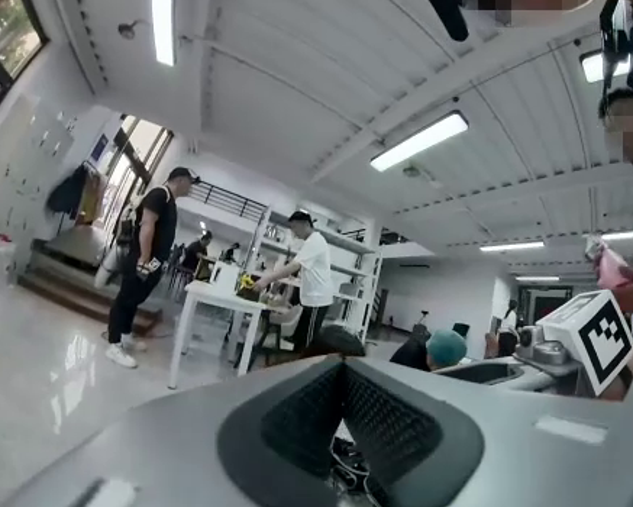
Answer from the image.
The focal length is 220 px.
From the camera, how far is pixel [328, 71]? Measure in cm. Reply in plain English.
Measured from the camera, pixel [328, 71] is 173.2 centimeters away.
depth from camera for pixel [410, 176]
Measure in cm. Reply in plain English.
The camera is separated from pixel [410, 176] by 238.1 centimeters.
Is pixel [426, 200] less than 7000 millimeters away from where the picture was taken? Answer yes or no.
yes
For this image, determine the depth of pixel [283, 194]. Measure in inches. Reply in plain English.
The z-distance from the camera to pixel [283, 194] is 239.0 inches.
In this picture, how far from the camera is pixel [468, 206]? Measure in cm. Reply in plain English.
Pixel [468, 206] is at a depth of 292.4 centimeters.
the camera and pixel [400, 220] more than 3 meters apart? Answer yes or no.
yes
